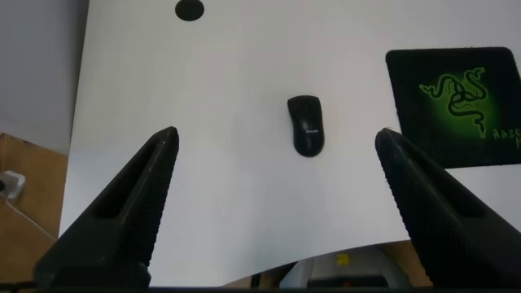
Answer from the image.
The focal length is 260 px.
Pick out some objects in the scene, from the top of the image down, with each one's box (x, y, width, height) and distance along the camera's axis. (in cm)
1. black green mouse pad: [386, 48, 135, 120], 51.1 cm
2. black computer mouse: [287, 95, 38, 62], 45.8 cm

